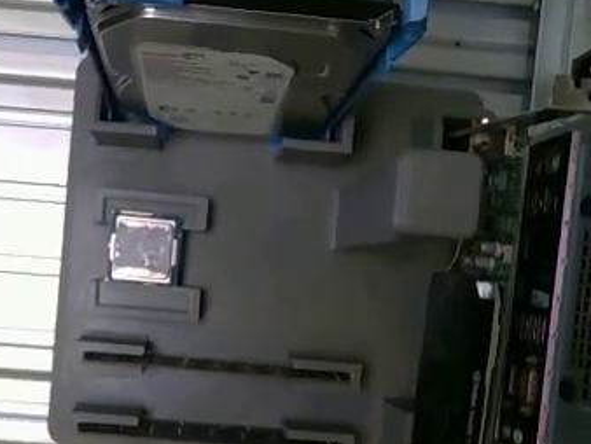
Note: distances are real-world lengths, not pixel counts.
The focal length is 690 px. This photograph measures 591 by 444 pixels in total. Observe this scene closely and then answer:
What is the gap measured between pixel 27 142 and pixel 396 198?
0.702ft

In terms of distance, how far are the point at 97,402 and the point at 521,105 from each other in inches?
11.00

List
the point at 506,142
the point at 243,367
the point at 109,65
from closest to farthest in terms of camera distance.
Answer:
the point at 109,65 → the point at 506,142 → the point at 243,367

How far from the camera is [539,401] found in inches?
13.30

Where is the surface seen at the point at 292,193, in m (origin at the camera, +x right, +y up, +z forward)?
(-0.002, 0.014, 0.373)

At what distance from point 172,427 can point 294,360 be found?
7.4 cm

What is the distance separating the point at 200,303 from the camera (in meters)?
0.356

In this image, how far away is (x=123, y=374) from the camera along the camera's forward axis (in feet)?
1.146

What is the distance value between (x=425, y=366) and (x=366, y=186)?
3.82 inches

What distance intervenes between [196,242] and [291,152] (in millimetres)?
67

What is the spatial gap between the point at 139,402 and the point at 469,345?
0.549 ft

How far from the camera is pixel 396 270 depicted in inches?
14.88

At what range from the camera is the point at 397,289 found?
14.84 inches

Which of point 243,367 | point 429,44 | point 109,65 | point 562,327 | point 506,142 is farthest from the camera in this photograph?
point 429,44

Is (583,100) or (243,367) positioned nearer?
(583,100)

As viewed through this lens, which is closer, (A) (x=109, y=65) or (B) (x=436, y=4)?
(A) (x=109, y=65)

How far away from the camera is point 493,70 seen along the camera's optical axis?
1.321 ft

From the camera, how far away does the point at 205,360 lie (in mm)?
358

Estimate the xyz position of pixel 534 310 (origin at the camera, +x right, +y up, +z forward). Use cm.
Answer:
(11.7, -4.5, 35.8)

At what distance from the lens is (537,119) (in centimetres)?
29.5

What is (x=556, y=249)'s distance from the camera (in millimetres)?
347

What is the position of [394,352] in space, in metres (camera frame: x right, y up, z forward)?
(0.052, -0.070, 0.373)

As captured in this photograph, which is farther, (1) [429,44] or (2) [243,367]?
(1) [429,44]
